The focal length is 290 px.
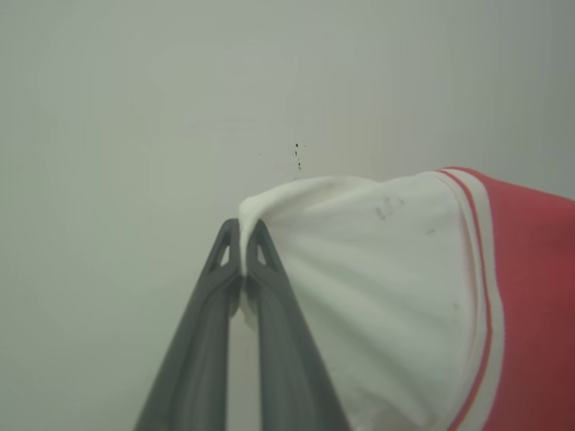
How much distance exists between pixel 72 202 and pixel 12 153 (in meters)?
0.082

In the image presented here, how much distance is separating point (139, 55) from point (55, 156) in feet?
0.507

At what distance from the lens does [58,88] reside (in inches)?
11.53

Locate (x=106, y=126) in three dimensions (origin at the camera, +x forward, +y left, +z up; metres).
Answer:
(0.314, 0.211, 0.105)

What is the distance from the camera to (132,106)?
0.323 meters

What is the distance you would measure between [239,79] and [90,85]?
7.07 inches

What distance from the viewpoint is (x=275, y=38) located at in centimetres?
37.6

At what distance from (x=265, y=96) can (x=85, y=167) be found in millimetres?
241

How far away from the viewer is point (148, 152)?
33.6cm

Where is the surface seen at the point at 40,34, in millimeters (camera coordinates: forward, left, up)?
(280, 276, 204)

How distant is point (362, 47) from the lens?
0.418 metres

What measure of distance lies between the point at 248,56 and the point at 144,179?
20.8 centimetres

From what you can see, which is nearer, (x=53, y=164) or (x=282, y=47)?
(x=53, y=164)

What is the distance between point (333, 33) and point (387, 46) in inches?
3.45

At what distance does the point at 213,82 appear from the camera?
0.356m

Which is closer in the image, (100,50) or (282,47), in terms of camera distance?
(100,50)

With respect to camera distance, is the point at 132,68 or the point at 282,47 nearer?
the point at 132,68

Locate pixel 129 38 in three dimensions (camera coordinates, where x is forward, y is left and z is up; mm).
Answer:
(314, 186, 211)

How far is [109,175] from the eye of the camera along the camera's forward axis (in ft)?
1.055

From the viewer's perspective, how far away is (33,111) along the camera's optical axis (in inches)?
11.24

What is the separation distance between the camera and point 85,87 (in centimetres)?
30.3
